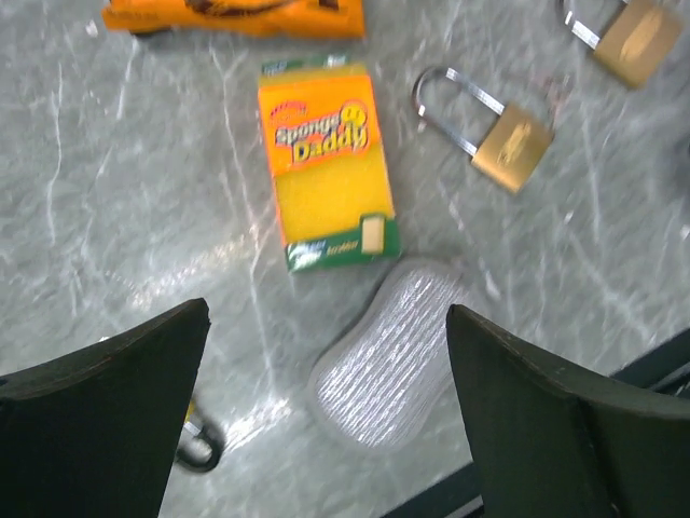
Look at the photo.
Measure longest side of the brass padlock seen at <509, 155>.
Around 11.4 centimetres.
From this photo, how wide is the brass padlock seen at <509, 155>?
Around 5.0 centimetres.
